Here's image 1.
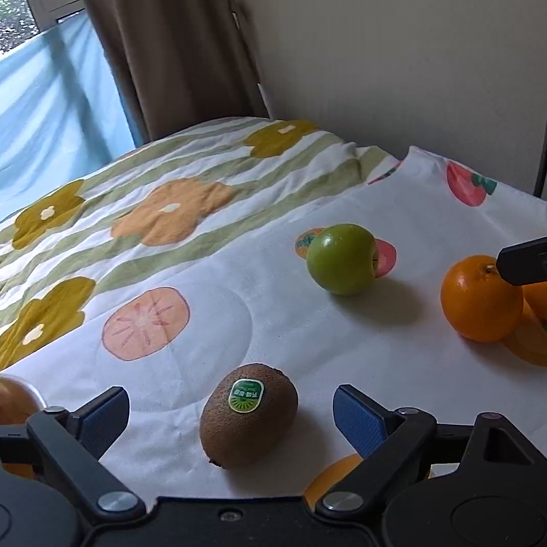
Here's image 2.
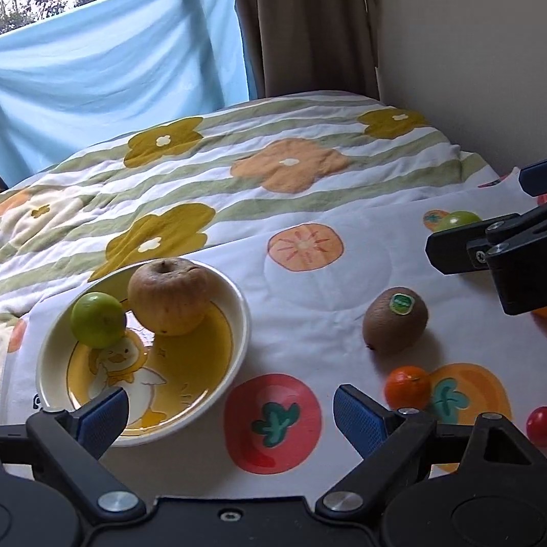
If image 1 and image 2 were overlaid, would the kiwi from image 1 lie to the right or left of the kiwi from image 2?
left

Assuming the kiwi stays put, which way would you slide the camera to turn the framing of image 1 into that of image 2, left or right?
left

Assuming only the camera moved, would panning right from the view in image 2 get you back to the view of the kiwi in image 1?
yes

